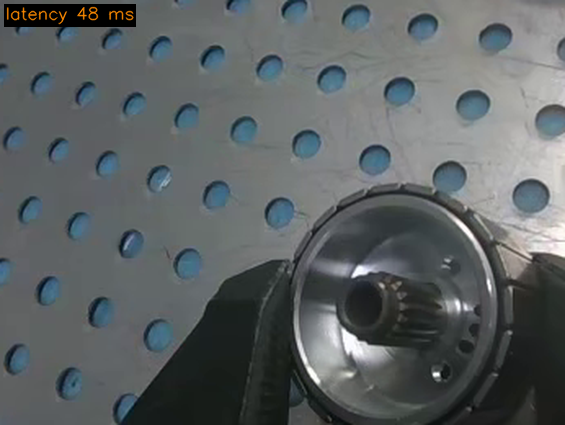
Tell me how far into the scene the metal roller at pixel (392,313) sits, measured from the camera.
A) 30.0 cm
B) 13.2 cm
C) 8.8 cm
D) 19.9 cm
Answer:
C) 8.8 cm
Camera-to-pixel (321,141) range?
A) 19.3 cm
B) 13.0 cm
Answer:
B) 13.0 cm
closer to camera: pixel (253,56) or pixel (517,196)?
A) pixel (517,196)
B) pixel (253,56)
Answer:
A) pixel (517,196)
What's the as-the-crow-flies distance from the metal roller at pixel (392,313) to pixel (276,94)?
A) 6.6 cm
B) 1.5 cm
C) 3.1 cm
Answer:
A) 6.6 cm
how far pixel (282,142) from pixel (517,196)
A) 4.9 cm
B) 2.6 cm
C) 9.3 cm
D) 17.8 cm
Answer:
A) 4.9 cm
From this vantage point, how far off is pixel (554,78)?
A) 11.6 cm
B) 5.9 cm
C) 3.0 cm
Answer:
A) 11.6 cm
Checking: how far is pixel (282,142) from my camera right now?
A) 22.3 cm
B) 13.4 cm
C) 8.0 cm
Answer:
B) 13.4 cm
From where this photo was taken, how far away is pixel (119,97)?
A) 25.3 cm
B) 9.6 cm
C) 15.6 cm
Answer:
C) 15.6 cm
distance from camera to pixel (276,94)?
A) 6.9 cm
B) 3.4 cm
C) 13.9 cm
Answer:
C) 13.9 cm
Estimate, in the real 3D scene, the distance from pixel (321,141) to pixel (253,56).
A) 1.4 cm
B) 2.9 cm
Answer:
B) 2.9 cm
